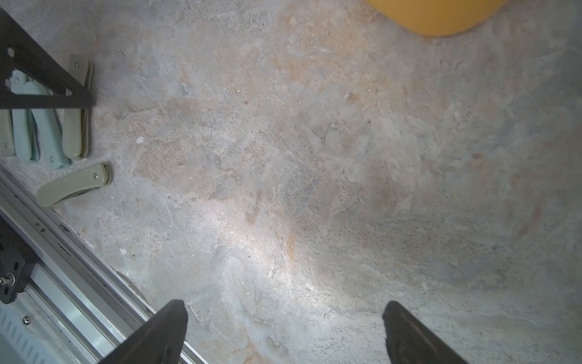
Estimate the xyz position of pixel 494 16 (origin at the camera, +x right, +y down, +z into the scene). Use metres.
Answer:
(0.143, -0.110, 0.137)

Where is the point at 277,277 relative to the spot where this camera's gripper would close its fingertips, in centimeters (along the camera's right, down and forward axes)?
(-0.5, 2.0, 8.5)

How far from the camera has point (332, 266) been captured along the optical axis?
0.17 metres

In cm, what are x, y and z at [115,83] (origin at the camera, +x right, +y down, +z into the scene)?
(-17.9, -10.8, 21.8)

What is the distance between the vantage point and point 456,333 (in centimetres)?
14.8

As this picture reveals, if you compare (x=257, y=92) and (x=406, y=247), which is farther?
(x=257, y=92)

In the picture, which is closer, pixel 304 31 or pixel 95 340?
pixel 304 31

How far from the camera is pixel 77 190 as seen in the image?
22.4cm

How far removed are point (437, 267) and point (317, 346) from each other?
11.2 centimetres

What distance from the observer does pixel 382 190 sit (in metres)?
0.16

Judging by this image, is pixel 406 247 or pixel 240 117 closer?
pixel 406 247

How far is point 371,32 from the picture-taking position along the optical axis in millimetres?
156

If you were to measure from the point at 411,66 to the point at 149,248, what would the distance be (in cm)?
28.0

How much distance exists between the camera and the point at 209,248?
0.641 feet

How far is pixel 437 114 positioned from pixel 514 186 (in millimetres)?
67

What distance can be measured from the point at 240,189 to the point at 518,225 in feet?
0.68

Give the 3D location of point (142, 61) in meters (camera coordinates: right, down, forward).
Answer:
(-0.143, -0.125, 0.208)

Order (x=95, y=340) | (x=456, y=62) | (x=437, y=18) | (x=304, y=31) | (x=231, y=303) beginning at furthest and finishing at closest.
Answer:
(x=95, y=340)
(x=231, y=303)
(x=304, y=31)
(x=456, y=62)
(x=437, y=18)

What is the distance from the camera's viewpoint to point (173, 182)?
0.20m

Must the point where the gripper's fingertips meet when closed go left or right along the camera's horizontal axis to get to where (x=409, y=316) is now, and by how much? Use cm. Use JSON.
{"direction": "right", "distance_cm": 4.9}

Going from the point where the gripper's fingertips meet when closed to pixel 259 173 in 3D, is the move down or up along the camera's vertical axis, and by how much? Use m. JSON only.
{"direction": "up", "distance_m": 0.066}

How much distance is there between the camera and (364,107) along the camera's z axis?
15.9 cm

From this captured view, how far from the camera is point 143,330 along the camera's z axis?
7.3 cm

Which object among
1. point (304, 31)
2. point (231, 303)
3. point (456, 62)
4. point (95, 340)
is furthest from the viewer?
point (95, 340)

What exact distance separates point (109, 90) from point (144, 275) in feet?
0.62

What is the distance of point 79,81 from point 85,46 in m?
0.04

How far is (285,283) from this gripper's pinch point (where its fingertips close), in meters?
0.09
